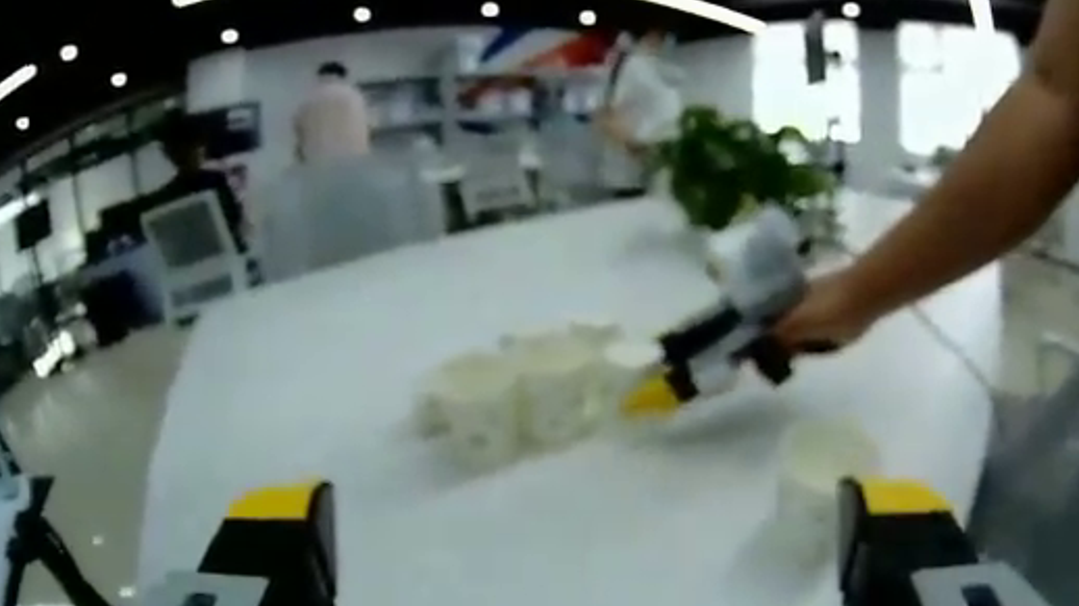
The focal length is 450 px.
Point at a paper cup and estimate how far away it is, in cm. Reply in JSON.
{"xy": [471, 392], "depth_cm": 33.7}
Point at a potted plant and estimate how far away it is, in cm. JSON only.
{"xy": [725, 167], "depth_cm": 72.8}
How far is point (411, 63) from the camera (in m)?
4.47
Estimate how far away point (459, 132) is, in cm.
502.6
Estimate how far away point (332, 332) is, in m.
0.63
